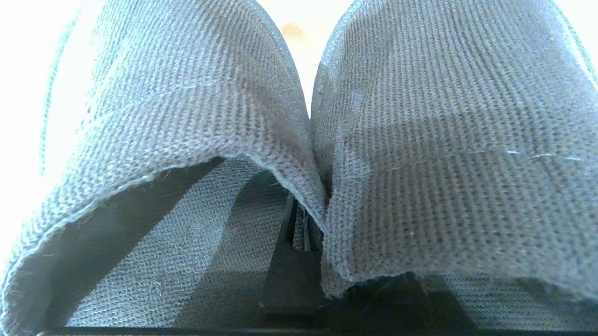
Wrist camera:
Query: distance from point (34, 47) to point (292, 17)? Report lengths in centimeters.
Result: Close to 30.2 cm.
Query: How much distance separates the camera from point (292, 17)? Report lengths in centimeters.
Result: About 35.5 cm.
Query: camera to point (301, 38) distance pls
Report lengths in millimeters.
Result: Somewhere near 359 mm.
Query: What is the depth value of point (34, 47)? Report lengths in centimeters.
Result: The camera is 34.6 cm from point (34, 47).
